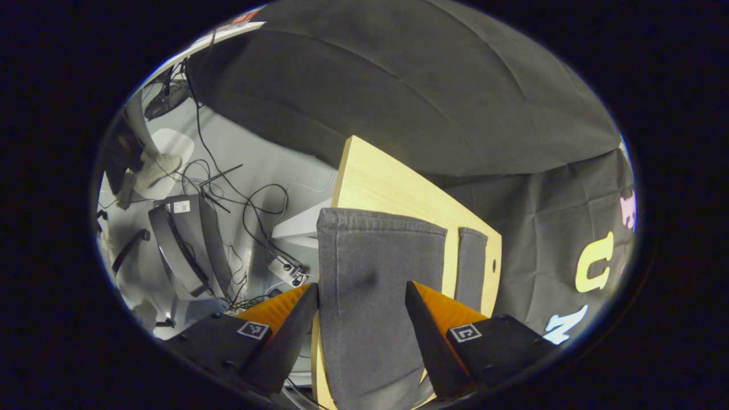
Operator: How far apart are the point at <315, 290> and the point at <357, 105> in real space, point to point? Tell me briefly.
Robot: ~33.5 in
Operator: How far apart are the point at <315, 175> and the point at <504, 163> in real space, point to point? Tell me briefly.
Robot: ~53.2 in
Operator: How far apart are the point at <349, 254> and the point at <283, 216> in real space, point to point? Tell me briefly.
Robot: ~39.1 in
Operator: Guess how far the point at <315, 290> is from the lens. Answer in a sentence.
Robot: That's 5.4 in.
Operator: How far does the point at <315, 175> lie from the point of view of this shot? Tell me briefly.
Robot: Looks like 48.9 in.
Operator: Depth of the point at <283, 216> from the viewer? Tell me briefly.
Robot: Roughly 41.1 in from the viewpoint.
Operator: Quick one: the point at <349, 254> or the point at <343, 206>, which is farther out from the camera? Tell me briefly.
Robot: The point at <343, 206>.
